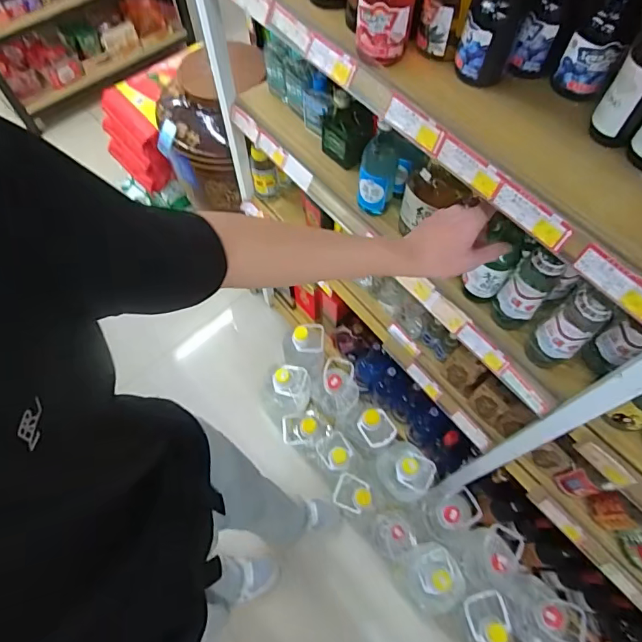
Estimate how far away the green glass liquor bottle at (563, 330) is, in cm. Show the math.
Edge pixels: (599, 294), (534, 362)
Real size ≈ 13.5 cm
Apparent size = √((599 − 534)² + (362 − 294)²) = 94 px
Focal length ≈ 460 px
Depth = focal length × real size ÷ apparent size = 460 × 13.5 ÷ 94 = 66.1 cm
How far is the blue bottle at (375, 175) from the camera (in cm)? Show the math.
Edge pixels: (385, 125), (370, 215)
Real size ≈ 16.0 cm
Apparent size = √((385 − 370)² + (215 − 125)²) = 91 px
Depth = focal length × real size ÷ apparent size = 460 × 16.0 ÷ 91 = 80.9 cm
